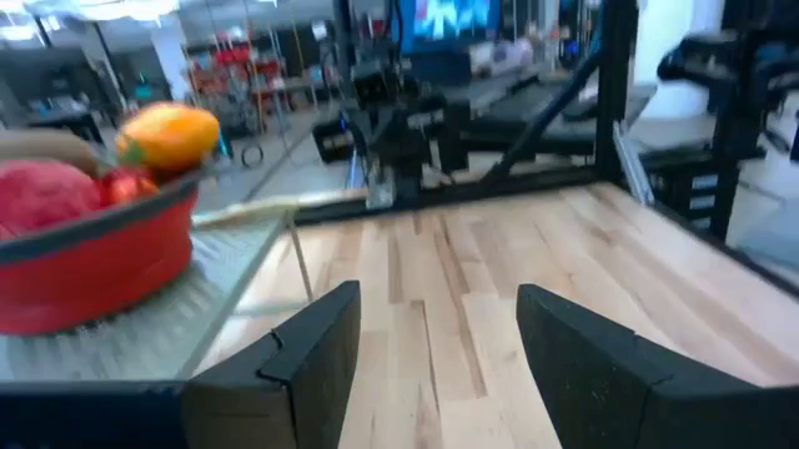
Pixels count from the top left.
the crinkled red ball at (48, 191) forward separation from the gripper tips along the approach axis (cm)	13.5
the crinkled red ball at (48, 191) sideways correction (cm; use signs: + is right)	-22.4
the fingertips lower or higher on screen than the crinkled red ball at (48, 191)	lower
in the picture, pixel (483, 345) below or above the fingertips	below
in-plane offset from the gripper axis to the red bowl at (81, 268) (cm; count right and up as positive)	-20.8, -5.2
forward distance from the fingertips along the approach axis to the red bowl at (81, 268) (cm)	12.5
